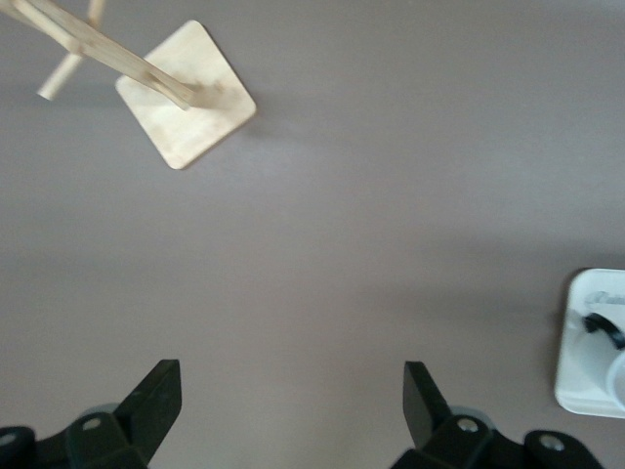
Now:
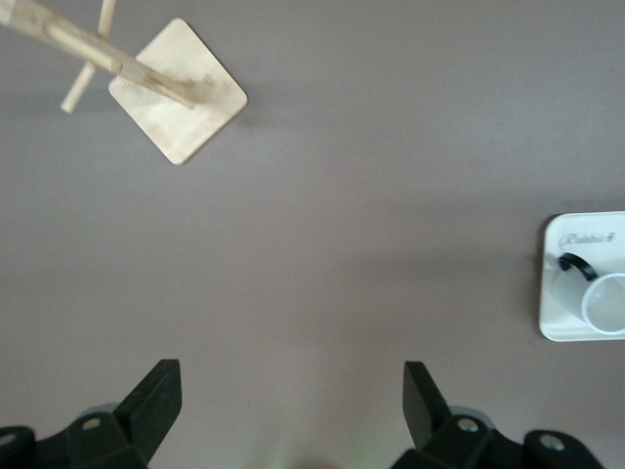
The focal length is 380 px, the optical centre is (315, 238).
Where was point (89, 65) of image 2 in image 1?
[74, 53]
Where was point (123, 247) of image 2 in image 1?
[111, 250]
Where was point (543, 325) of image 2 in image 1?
[559, 392]
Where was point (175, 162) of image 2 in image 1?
[174, 167]
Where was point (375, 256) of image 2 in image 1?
[375, 291]
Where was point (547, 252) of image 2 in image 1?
[571, 309]
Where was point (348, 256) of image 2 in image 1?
[345, 287]
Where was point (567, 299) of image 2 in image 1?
[591, 366]
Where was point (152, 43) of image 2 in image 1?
[165, 43]
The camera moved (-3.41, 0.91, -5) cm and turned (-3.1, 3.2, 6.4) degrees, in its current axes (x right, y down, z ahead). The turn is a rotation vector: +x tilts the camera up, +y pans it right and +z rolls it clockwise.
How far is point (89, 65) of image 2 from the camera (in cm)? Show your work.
Match in image 1: (74, 53)
Lens distortion: small
Without the rotation = (74, 53) rotated by (3.1, -3.2, -6.4) degrees = (14, 50)
Disparity in x = 14 − 89 = -75 px
Pixels from centre = 14 − 315 = -301 px
Depth = (focal length × move right − pixels from centre × move ahead) / disparity = (380 × (-3.41) − (-301) × (-5)) / (-75) = (-1295.8 − 1505) / (-75) = -2800.8 / (-75) = 37.3 cm
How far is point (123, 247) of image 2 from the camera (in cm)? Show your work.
Match in image 1: (111, 250)
Lens distortion: small
Without the rotation = (111, 250) rotated by (3.1, -3.2, -6.4) degrees = (85, 254)
Disparity in x = 85 − 123 = -38 px
Pixels from centre = 85 − 315 = -230 px
Depth = (focal length × move right − pixels from centre × move ahead) / disparity = (380 × (-3.41) − (-230) × (-5)) / (-38) = (-1295.8 − 1150) / (-38) = -2445.8 / (-38) = 64.4 cm
